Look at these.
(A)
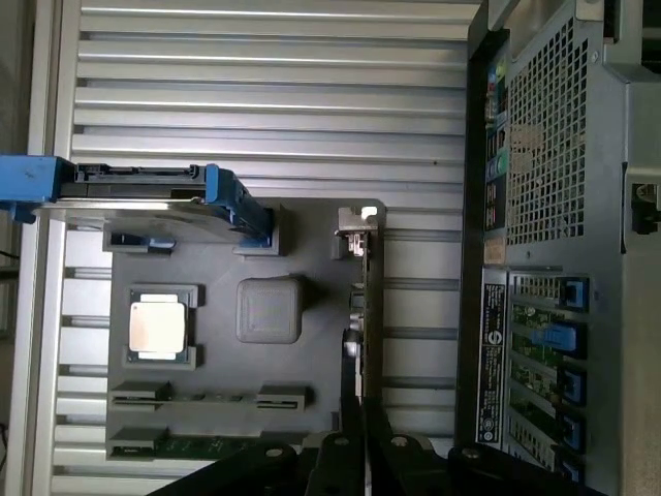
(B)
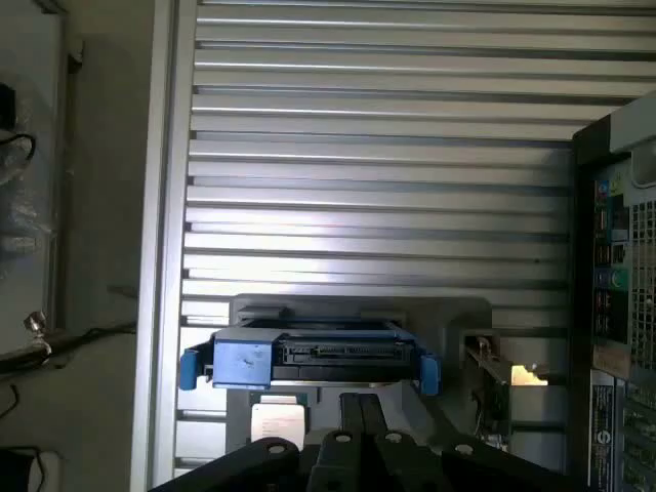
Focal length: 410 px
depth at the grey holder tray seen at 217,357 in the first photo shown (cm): 32.1
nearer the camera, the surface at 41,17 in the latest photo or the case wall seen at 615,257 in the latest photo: case wall seen at 615,257 in the latest photo
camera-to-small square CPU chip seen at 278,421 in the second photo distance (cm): 31.7
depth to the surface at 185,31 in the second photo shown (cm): 35.2
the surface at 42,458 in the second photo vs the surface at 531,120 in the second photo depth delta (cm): 82.3
